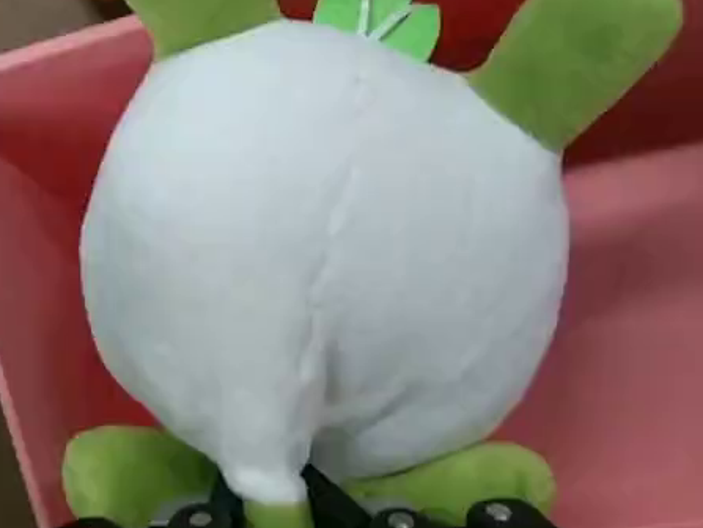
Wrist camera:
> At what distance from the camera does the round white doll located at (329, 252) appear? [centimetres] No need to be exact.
13 centimetres
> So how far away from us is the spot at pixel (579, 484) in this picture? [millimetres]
266 millimetres
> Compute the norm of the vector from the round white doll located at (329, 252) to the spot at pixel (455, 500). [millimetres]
67 millimetres
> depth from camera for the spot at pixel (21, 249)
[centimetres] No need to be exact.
19 centimetres
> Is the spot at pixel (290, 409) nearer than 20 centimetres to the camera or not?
yes
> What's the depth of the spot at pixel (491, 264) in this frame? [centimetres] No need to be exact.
14 centimetres
